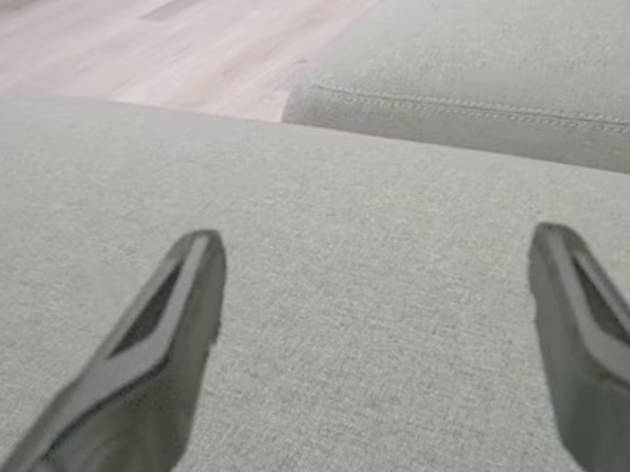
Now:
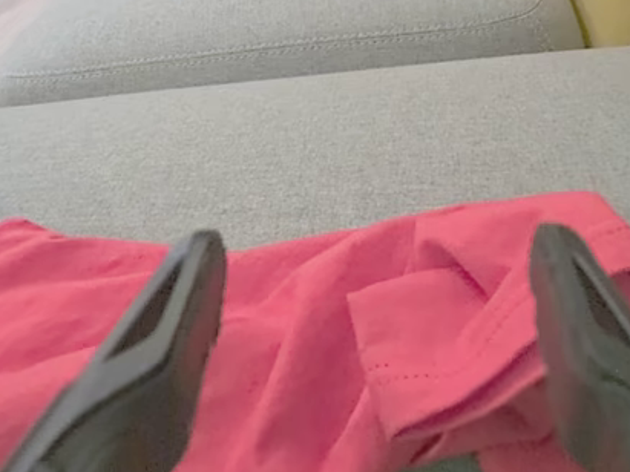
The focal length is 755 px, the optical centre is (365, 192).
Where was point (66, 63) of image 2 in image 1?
[377, 86]
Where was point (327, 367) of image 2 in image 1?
out of view
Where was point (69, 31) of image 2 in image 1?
[386, 50]
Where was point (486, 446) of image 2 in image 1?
out of view
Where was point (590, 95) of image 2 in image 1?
out of view
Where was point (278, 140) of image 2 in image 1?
out of view
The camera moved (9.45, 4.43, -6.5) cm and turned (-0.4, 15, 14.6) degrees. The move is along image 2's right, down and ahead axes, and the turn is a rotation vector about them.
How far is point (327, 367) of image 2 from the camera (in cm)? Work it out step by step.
Match in image 1: out of view, so can't triangulate
Depth by eye ≈ 22.2 cm
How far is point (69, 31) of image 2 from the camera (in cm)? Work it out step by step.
Match in image 1: (386, 50)
Lens distortion: small
With the camera's turn undone = (386, 50) rotated by (0.4, -15, -14.6) degrees = (148, 65)
Shift in x = 148 − 69 = 79 px
Pixels from centre = 148 − 365 = -217 px
Depth = (focal length × move right − pixels from centre × move ahead) / shift = (755 × 9.45 − (-217) × (-6.5)) / 79 = (7134.75 − 1410.5) / 79 = 5724.25 / 79 = 72.5 cm
